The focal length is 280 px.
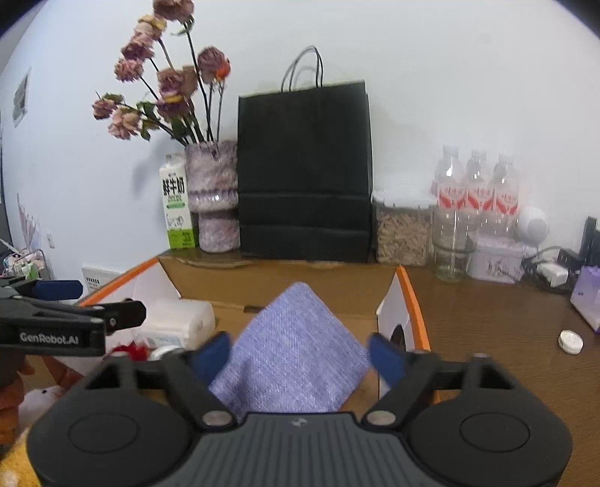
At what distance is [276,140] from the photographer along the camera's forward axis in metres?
0.474

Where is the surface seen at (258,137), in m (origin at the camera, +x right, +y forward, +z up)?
(-0.082, 0.481, 0.251)

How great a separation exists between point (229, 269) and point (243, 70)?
0.505 m

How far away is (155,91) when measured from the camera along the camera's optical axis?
605 mm

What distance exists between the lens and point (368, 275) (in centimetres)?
31.5

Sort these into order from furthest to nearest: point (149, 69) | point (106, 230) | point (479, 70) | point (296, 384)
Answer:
1. point (106, 230)
2. point (149, 69)
3. point (479, 70)
4. point (296, 384)

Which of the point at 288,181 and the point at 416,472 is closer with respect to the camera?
the point at 416,472

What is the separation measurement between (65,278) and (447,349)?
1.747m

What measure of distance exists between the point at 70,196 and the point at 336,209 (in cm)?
119.5

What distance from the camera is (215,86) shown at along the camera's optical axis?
35.9 cm

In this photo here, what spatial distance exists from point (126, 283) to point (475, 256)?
0.536 m

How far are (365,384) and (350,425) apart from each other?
198 mm

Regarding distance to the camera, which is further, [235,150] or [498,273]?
[235,150]

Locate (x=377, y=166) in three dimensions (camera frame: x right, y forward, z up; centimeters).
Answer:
(15.8, 53.6, 21.6)

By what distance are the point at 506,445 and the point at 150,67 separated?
0.973m

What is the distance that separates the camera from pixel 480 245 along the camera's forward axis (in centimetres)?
41.0

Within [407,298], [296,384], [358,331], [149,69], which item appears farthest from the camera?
[149,69]

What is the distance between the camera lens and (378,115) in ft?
1.620

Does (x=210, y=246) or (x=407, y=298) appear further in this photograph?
(x=210, y=246)

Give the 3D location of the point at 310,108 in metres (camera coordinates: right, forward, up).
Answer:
(0.016, 0.433, 0.285)

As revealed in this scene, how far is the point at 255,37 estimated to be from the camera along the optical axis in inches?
18.97

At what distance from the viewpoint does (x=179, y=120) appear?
1.632ft

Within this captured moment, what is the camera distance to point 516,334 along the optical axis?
0.270m
